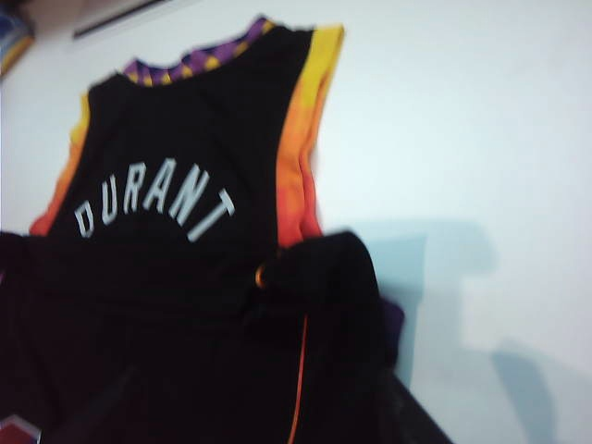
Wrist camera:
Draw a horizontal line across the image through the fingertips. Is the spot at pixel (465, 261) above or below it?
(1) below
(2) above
2
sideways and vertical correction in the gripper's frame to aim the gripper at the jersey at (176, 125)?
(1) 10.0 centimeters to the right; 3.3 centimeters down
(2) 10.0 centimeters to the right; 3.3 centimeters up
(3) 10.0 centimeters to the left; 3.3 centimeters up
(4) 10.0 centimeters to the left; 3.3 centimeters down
4
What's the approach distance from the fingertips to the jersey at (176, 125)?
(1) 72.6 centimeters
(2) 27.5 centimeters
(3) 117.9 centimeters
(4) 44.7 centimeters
2
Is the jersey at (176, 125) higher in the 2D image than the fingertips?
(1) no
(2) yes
2
